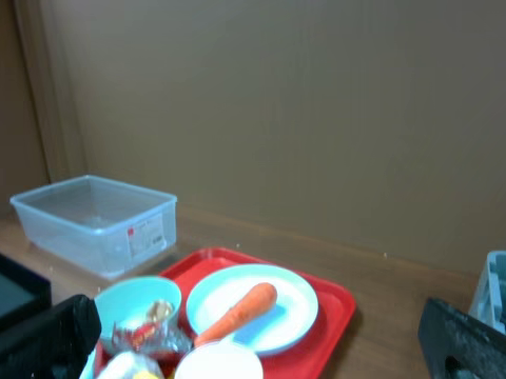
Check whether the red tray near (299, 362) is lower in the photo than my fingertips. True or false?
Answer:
true
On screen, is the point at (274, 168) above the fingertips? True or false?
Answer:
true
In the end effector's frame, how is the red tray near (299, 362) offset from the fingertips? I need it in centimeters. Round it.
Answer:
right by 5, then down by 29, then forward by 21
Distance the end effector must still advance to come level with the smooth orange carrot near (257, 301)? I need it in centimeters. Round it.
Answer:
28
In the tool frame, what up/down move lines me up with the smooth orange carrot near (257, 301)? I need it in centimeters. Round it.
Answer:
down by 25
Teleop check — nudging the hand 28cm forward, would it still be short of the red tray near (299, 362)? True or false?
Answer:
false
